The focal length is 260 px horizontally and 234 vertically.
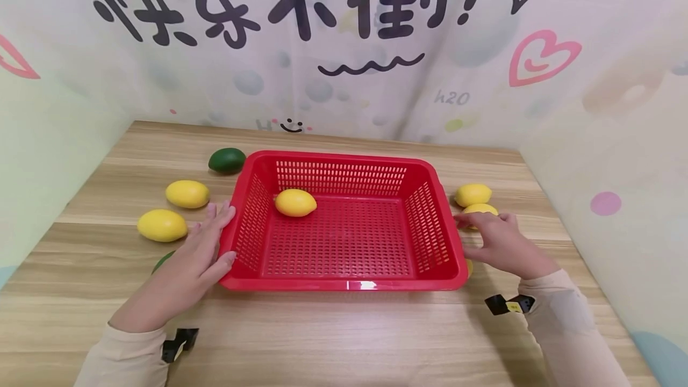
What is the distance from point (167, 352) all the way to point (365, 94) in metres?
0.56

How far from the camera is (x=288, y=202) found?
0.47m

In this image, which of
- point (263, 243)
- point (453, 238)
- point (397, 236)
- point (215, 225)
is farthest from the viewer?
point (397, 236)

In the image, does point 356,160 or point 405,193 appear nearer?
point 356,160

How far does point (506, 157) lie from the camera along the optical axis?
0.69 meters

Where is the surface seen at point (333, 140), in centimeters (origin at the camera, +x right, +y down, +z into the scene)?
(-3.1, -15.1, 66.6)

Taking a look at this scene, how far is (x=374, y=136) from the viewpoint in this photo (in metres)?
0.67

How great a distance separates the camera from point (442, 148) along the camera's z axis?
0.69m

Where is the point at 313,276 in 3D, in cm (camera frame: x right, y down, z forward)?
(-5.4, 15.7, 43.7)

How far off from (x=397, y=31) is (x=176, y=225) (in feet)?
1.70

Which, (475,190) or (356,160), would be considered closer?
(356,160)

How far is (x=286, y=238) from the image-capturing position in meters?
0.47

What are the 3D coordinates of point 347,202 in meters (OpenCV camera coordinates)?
(0.006, 0.022, 0.540)

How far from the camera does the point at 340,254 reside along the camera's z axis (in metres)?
0.47

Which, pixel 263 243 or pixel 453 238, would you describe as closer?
pixel 453 238

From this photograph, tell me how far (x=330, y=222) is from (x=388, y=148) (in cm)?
29.5

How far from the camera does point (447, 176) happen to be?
0.61 m

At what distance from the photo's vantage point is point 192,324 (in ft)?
1.24

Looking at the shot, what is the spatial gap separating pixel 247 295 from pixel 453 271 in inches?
12.62

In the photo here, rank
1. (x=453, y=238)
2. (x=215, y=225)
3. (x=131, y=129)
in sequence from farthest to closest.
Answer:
1. (x=131, y=129)
2. (x=453, y=238)
3. (x=215, y=225)

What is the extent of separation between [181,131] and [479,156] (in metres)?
0.75

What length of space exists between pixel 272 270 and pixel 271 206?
133mm

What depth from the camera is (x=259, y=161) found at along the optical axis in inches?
17.83
